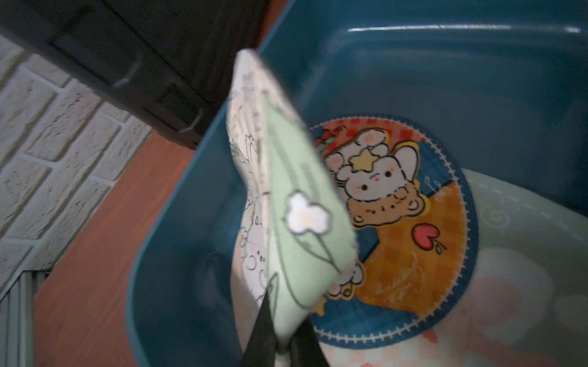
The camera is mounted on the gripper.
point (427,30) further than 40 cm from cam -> No.
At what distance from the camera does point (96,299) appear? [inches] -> Looks like 11.6 in.
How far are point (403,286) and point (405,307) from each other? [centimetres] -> Around 1.2 cm, point to point.
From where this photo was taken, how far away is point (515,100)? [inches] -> Around 5.9 in.
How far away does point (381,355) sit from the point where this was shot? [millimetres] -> Depth: 137 mm.
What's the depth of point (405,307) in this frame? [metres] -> Close to 0.140 m.
